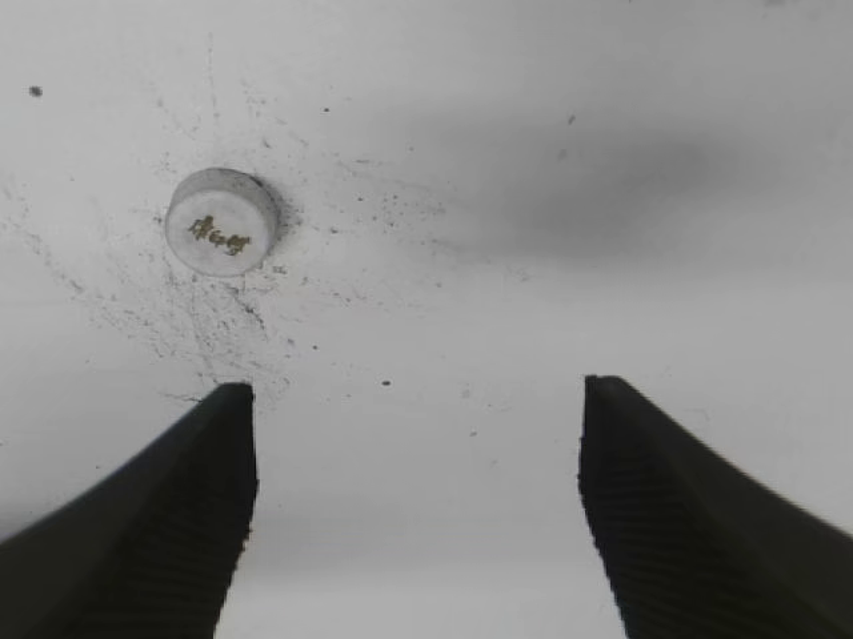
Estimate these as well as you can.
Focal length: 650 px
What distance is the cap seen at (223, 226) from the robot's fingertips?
3.5 inches

